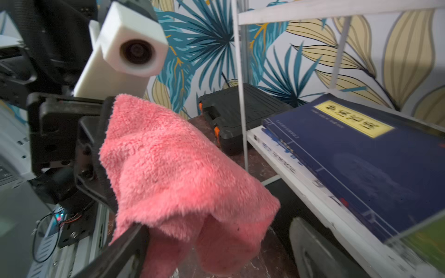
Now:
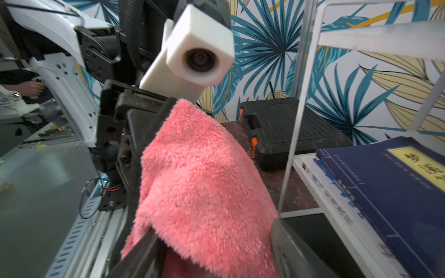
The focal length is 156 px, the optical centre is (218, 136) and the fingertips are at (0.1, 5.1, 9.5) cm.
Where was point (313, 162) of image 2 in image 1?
[261, 132]
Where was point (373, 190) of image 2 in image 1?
[305, 140]
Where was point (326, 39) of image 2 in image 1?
[243, 18]
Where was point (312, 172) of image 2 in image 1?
[261, 140]
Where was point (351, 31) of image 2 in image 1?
[259, 9]
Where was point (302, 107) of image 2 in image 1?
[242, 87]
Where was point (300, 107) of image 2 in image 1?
[239, 85]
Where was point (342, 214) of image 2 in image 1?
[288, 167]
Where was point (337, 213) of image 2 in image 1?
[284, 167]
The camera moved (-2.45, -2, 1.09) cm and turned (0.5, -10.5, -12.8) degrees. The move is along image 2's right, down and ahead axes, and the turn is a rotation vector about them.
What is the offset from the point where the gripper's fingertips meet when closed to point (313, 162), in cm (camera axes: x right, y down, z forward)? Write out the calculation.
Match in image 1: (261, 132)
Lens distortion: small
Corrected for the turn = (261, 132) rotated by (-0.5, 10.5, 12.8) degrees = (293, 147)
Disparity in x = 293 - 313 = -20 px
Pixels from centre = 293 - 218 = 75 px
Depth = (focal length * move right - pixels from centre * move ahead) / disparity = (156 * (-2.45) - 75 * 1.09) / (-20) = (-382.2 - 81.75) / (-20) = -463.95 / (-20) = 23.2 cm
Right of the camera ≈ 14.1 cm
Down from the camera ≈ 3.7 cm
From the fingertips = (right, down, depth) - fingertips = (14.1, 3.7, 23.2) - (0.1, 5.1, 9.5) = (14.0, -1.4, 13.7) cm
Between the fingers? no
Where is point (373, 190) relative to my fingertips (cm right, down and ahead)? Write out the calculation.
Match in image 1: (305, 140)
Lens distortion: small
Corrected for the turn = (305, 140) rotated by (-0.5, 10.5, 12.8) degrees = (343, 167)
Disparity in x = 343 - 373 = -30 px
Pixels from centre = 343 - 218 = 125 px
Depth = (focal length * move right - pixels from centre * move ahead) / disparity = (156 * (-2.45) - 125 * 1.09) / (-30) = (-382.2 - 136.25) / (-30) = -518.45 / (-30) = 17.3 cm
Right of the camera ≈ 17.1 cm
Down from the camera ≈ 5.6 cm
From the fingertips = (right, down, depth) - fingertips = (17.1, 5.6, 17.3) - (0.1, 5.1, 9.5) = (17.0, 0.5, 7.8) cm
Between the fingers? no
